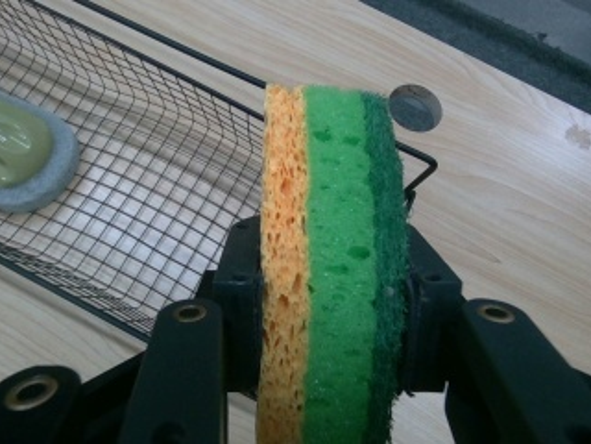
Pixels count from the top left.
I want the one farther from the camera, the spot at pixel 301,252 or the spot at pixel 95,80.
the spot at pixel 95,80
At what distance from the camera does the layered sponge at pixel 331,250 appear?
about 7.4 cm
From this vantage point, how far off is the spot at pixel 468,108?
about 36.6 cm
